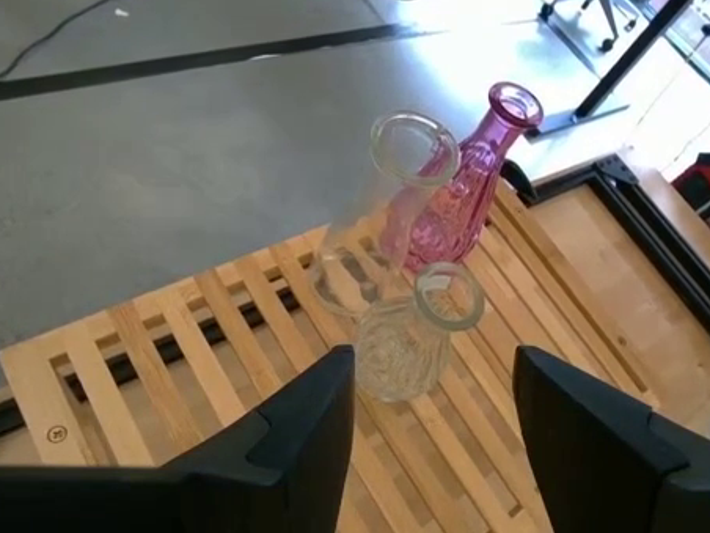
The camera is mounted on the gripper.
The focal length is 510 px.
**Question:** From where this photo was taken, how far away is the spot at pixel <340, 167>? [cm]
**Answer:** Close to 182.0 centimetres.

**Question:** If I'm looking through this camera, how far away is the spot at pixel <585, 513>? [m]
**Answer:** I'd estimate 0.073 metres.

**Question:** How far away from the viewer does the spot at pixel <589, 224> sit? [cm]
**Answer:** About 72.6 centimetres.

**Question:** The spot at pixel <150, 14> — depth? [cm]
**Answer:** About 194.4 centimetres from the camera.

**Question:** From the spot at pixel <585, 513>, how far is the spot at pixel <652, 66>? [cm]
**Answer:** 338.2 centimetres

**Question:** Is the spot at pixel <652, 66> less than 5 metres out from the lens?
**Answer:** Yes.

